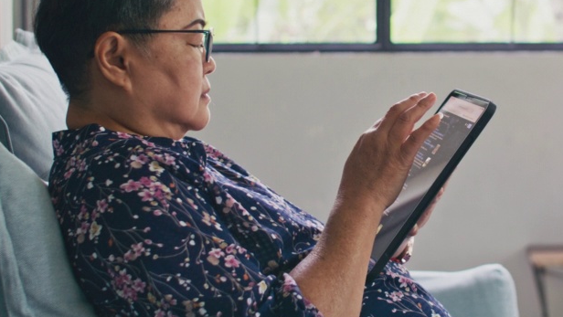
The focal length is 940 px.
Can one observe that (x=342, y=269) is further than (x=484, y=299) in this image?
No

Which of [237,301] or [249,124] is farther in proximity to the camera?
[249,124]

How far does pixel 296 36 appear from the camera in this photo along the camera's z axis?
3.42m

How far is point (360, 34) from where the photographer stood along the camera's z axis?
134 inches

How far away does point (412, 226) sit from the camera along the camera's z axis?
1.22 m

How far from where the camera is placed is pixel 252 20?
3428 mm

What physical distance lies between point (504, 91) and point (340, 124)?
1.94 feet

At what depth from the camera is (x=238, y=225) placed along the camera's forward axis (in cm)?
120

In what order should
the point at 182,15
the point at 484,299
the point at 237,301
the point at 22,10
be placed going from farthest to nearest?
the point at 22,10 > the point at 484,299 > the point at 182,15 > the point at 237,301

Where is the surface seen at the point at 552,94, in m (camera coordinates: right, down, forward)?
(0.95, -0.22, 3.25)

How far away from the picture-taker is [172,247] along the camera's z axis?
3.39 ft

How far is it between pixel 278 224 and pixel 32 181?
12.8 inches

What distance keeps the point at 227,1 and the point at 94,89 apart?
2.23m

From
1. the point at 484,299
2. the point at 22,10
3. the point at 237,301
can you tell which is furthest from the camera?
the point at 22,10

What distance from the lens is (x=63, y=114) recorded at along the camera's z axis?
161 cm

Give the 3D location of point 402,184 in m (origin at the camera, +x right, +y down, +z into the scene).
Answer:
(0.15, 0.03, 1.18)

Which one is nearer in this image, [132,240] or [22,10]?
[132,240]

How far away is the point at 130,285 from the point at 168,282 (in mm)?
48

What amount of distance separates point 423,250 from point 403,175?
2.19m

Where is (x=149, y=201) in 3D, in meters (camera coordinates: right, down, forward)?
(-0.14, 0.05, 1.06)

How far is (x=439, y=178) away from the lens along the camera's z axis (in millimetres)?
1192

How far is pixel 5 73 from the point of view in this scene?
4.74ft

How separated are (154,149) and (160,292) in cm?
20
